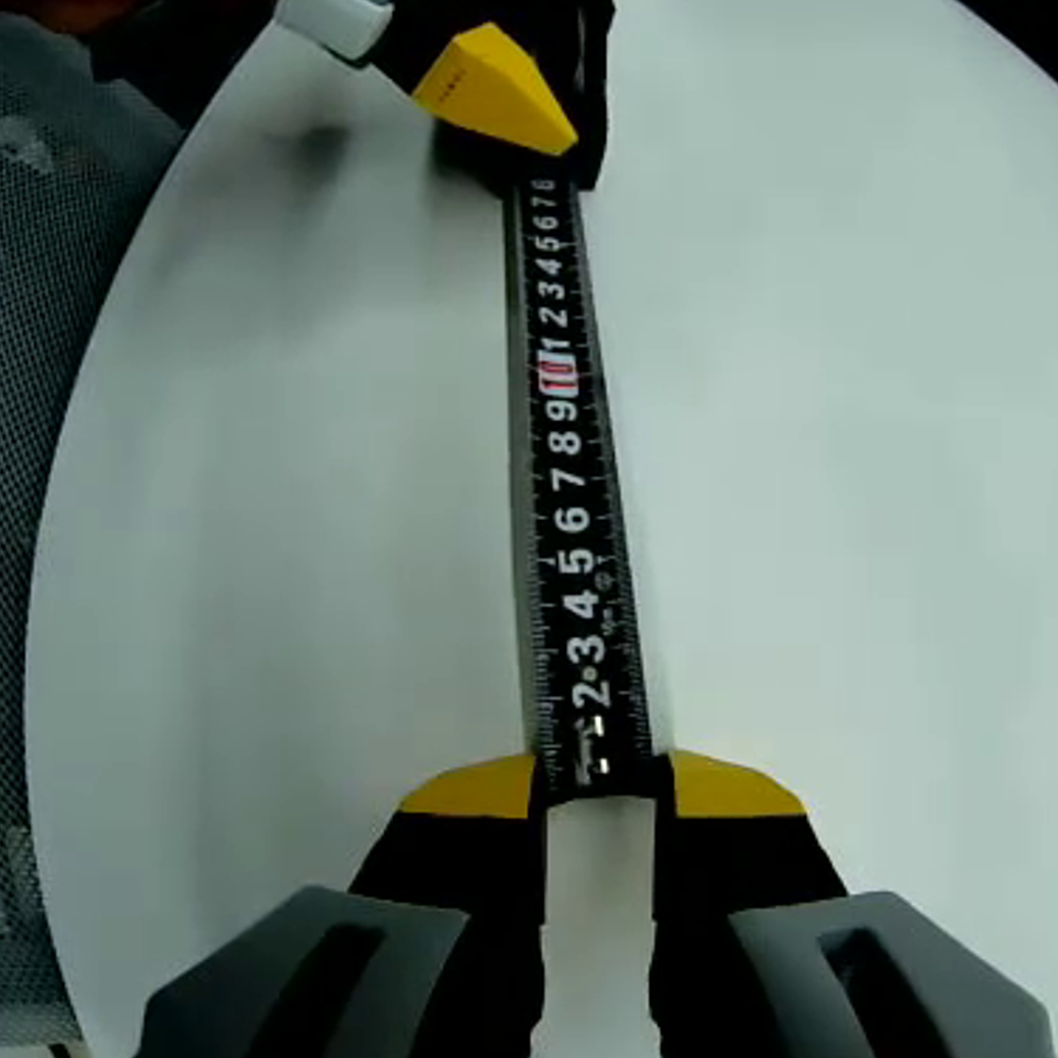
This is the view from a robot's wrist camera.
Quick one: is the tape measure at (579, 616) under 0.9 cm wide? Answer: No.
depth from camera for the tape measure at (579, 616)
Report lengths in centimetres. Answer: 12.1
